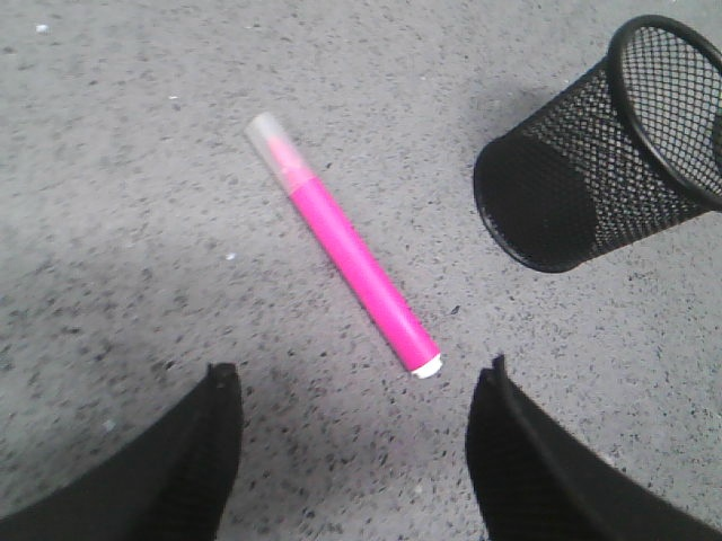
The camera's distance to the spot at (575, 336) is greater than its distance to the spot at (301, 175) by 5.7 centimeters.
Ranking the spot at (302, 271) and the spot at (11, 276) by depth, the farther comes out as the spot at (302, 271).
Relative to the camera, the spot at (361, 523) sits at a depth of 21.0 centimeters.
